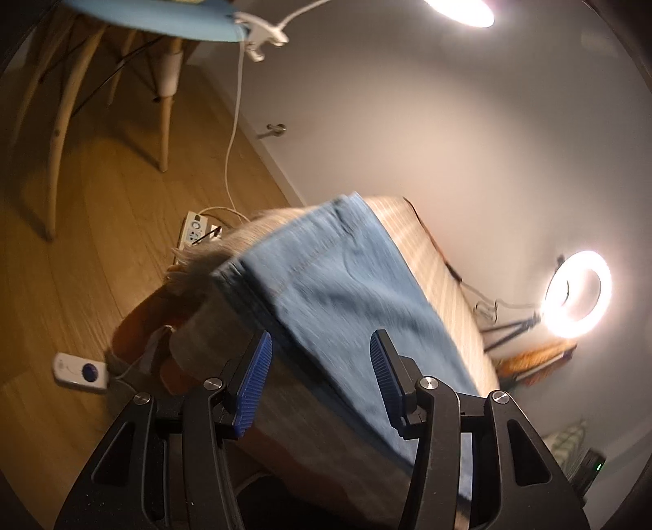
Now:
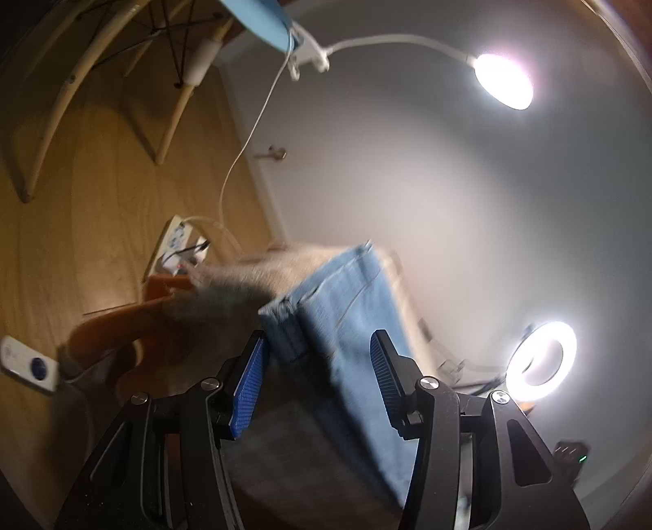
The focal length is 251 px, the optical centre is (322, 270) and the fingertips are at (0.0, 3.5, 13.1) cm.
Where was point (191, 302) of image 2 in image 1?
[183, 278]
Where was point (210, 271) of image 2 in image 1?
[191, 250]
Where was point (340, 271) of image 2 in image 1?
[306, 225]
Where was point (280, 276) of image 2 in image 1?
[239, 241]
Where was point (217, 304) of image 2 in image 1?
[201, 274]
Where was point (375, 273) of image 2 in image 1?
[356, 221]
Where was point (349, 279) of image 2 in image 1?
[318, 231]
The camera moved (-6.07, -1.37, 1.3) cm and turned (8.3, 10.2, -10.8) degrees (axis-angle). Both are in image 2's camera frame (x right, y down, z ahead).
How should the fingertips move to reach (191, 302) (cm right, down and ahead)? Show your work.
Match in image 1: (183, 278)
Lens distortion: too large to triangulate
Estimated depth ~ 13.9 cm
Right of the camera ~ -8.1 cm
Down from the camera ~ 2.0 cm
Offset = (right, down, depth) - fingertips = (-8.1, 2.0, 13.9) - (0.0, 3.5, 13.1) = (-8.1, -1.5, 0.8) cm
Between the fingers? no
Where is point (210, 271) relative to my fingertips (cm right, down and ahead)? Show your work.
Match in image 1: (191, 250)
Lens distortion: too large to triangulate
Estimated depth ~ 14.6 cm
Right of the camera ~ -7.0 cm
Down from the camera ~ 0.1 cm
Offset = (right, down, depth) - fingertips = (-7.0, 0.1, 14.6) - (0.0, 3.5, 13.1) = (-7.0, -3.4, 1.5) cm
Between the fingers? no
